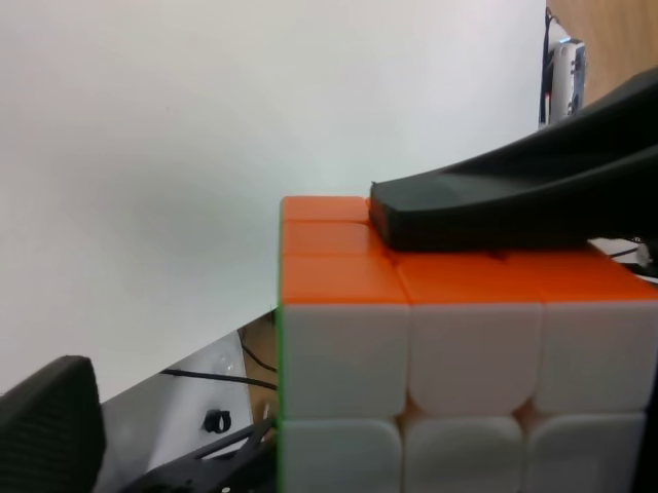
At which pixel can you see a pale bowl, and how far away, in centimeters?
There isn't a pale bowl in this view.

Tell me the distance between the camera and the spot at x=444, y=160.
62.5 centimeters

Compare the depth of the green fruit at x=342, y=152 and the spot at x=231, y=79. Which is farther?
I don't see a green fruit.

The spot at x=165, y=60 — depth?
35.3 centimeters

Can you see a cube? (yes/no)
yes

